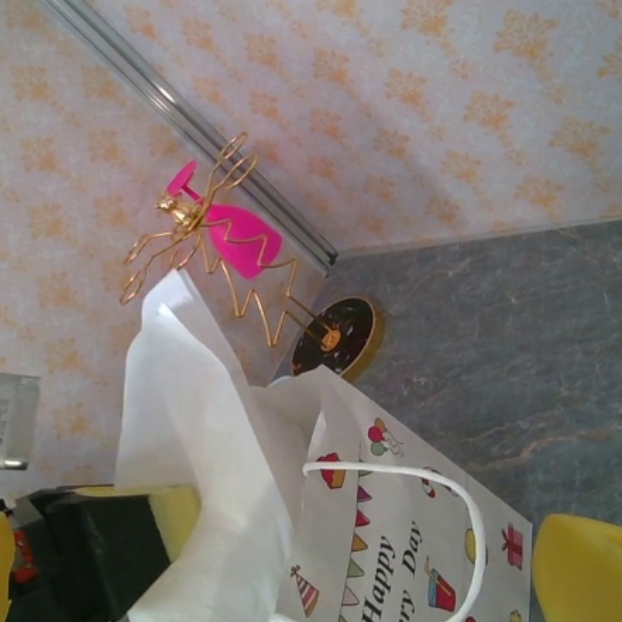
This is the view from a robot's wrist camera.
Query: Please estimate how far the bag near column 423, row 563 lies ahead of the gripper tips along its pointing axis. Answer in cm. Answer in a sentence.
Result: In the gripper's forward direction, the gap from the tips to the bag near column 423, row 563 measures 17.9 centimetres.
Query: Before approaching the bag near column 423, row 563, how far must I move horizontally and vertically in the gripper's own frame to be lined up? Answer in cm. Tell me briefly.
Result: Shift 9.4 centimetres right and 20.8 centimetres down.
